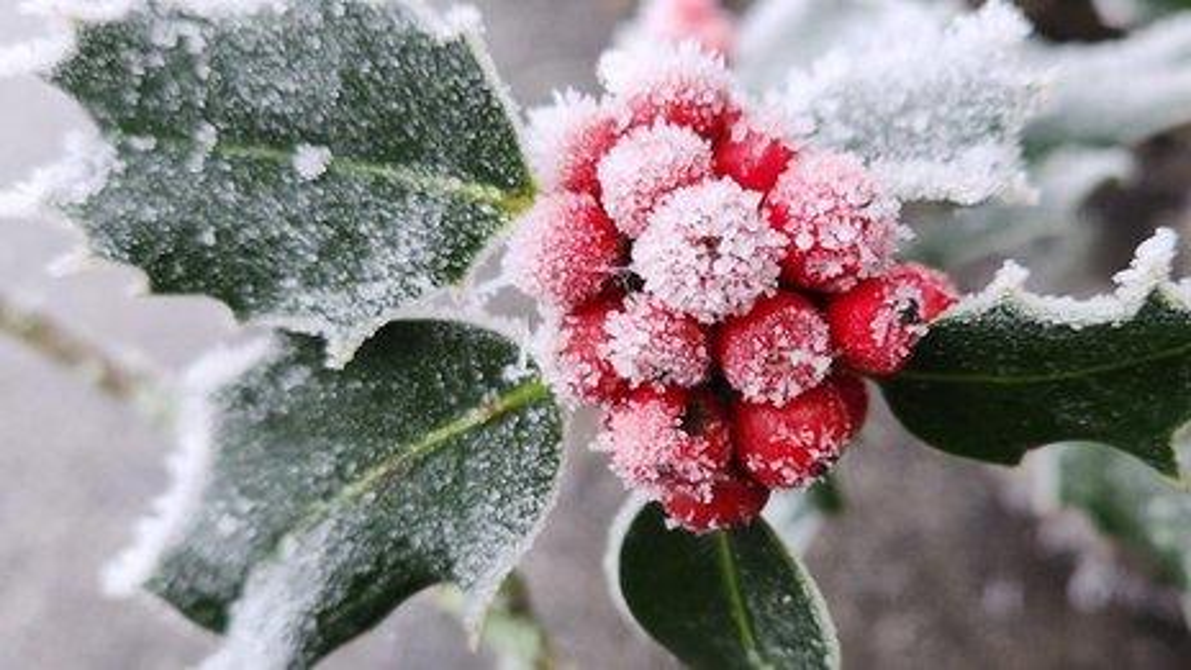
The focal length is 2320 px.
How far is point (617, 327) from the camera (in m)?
0.131
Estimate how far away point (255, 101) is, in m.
0.136
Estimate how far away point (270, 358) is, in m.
0.145
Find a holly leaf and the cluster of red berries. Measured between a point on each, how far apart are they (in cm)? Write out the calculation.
Holly leaf: pixel (345, 486), depth ≈ 14.3 cm
Cluster of red berries: pixel (714, 286), depth ≈ 13.0 cm
Offset in the image plane ≈ 2.5 cm
Depth offset = 14.3 - 13.0 = 1.3 cm
Straight-line distance = sqrt(offset in the image plane^2 + depth offset^2) = sqrt(2.5^2 + 1.3^2) = 2.8 cm
